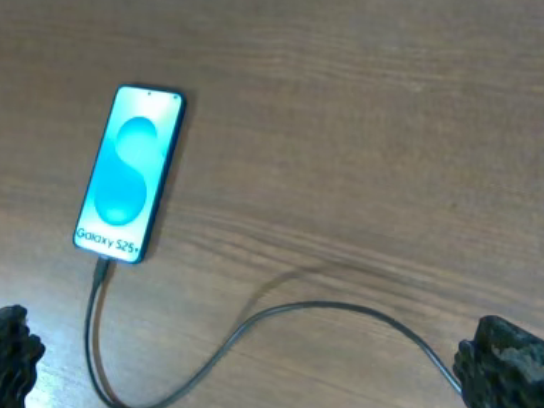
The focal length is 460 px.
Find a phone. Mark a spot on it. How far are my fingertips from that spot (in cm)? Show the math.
Where the fingertips would meet: pixel (252, 335), depth ~ 9.5 cm
Phone: pixel (113, 228), depth ~ 41.6 cm
Forward = object depth - fingertip depth = 41.6 - 9.5 = 32.1 cm
Right of the fingertips ~ -12.6 cm
Down from the fingertips ~ 2.2 cm
Straight-line distance = sqrt(forward**2 + right**2 + down**2) = sqrt(32.1**2 + (-12.6)**2 + 2.2**2) = 34.6 cm
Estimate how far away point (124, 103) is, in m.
0.443
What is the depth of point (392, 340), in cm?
33.8
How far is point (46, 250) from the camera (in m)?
0.443
